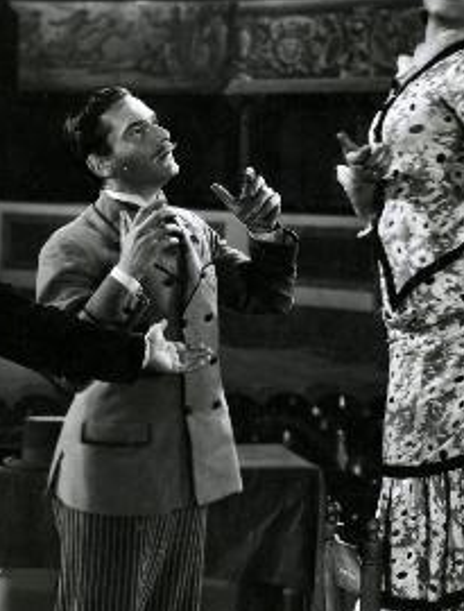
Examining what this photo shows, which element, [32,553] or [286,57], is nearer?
[32,553]

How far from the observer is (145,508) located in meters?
3.73

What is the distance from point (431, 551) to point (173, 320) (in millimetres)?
904

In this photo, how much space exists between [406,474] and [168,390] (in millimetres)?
746

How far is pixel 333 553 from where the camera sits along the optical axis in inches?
140

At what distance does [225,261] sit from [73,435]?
51 centimetres

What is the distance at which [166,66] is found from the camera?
1342 centimetres

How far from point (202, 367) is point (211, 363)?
3 centimetres

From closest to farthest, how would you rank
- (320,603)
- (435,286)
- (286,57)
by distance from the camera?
(435,286)
(320,603)
(286,57)

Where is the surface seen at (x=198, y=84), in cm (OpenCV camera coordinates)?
(-26, -166, 1342)

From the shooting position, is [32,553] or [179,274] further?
[32,553]

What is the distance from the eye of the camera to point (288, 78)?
13222mm

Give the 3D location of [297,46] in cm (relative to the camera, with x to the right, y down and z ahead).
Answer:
(48, -191, 1316)

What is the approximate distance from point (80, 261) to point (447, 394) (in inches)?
36.9

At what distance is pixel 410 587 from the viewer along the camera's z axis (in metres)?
3.25

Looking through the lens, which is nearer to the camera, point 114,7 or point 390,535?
point 390,535

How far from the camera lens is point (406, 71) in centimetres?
320

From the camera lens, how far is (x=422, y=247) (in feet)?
10.4

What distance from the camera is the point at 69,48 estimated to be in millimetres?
13526

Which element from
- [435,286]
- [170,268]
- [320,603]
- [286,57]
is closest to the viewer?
[435,286]

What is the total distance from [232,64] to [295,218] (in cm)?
130

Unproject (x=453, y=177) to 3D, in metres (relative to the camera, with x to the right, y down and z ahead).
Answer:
(0.39, -0.23, 3.15)

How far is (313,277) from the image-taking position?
526 inches
